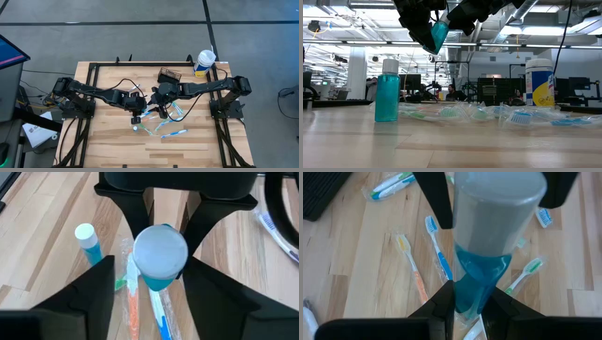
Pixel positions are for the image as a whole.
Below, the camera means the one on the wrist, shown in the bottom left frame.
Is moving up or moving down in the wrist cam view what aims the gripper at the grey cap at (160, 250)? up
